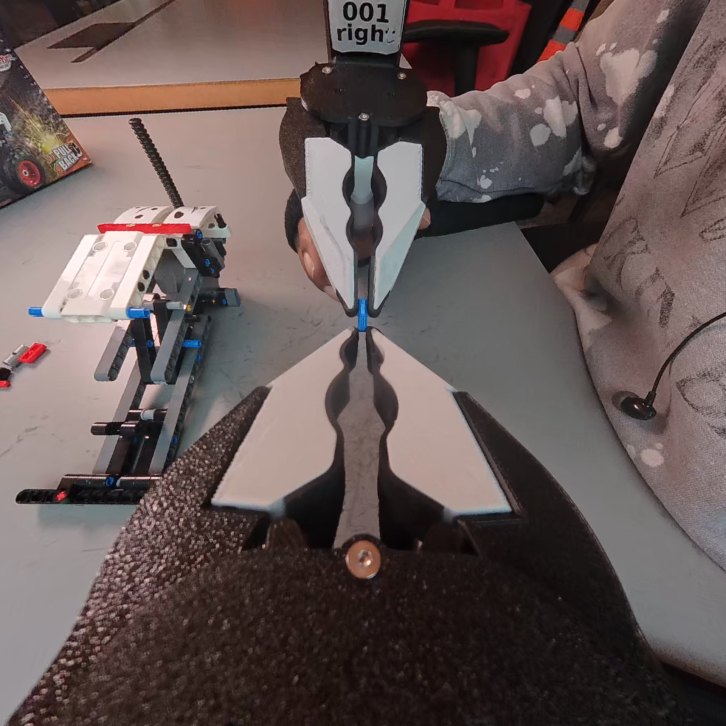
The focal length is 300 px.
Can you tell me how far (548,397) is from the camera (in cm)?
20.5

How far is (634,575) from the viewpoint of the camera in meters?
0.150

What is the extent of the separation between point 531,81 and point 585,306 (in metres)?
0.217

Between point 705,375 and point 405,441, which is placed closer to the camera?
point 405,441

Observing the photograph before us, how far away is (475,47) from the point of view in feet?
2.181

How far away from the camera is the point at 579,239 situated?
31.5cm

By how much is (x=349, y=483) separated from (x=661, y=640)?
6.17 inches

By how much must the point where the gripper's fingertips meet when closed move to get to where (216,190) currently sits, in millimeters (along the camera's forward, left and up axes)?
(207, 173, 189)

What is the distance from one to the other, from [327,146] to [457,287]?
0.152 meters

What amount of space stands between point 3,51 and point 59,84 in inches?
9.49

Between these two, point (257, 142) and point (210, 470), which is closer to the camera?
point (210, 470)

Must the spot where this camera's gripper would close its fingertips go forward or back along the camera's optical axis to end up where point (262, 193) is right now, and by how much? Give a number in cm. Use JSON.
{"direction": "forward", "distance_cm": 20.3}

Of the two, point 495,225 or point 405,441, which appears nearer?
point 405,441

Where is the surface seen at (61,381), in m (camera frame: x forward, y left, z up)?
(0.217, 0.215, -0.013)

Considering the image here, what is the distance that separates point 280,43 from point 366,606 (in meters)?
0.899

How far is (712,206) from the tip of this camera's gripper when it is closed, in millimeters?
191

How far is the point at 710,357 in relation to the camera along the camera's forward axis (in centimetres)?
14.7

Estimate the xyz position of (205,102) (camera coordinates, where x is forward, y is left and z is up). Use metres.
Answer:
(0.494, 0.256, 0.422)

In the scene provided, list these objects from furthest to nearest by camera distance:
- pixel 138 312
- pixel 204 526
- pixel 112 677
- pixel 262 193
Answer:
pixel 262 193 → pixel 138 312 → pixel 204 526 → pixel 112 677

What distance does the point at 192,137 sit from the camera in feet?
1.455

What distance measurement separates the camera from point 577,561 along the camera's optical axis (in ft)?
0.181

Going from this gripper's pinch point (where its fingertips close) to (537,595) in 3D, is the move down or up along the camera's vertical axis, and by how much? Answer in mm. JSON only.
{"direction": "down", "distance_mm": 51}

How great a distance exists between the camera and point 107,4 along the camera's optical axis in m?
2.588

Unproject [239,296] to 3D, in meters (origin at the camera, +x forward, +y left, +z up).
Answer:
(0.263, 0.107, 0.057)

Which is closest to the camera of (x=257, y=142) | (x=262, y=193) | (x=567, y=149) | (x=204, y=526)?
(x=204, y=526)

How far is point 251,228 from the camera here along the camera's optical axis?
31.7cm

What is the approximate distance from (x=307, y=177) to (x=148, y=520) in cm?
15.8
